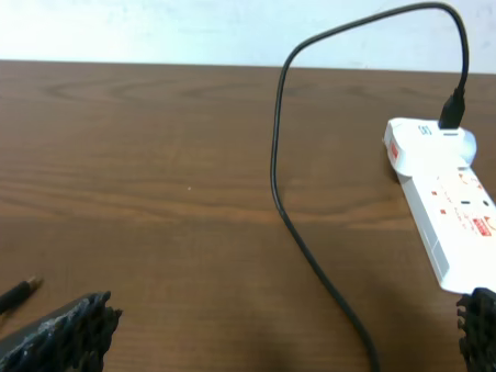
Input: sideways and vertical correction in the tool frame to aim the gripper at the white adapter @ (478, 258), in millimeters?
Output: 132 mm right; 64 mm down.
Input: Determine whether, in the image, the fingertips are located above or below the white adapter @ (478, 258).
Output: Below.
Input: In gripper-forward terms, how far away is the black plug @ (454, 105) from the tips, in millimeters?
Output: Approximately 233 mm.
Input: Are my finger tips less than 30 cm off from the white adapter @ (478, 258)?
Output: Yes.
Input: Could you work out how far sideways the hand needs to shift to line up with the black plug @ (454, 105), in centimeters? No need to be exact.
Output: 15 cm right.
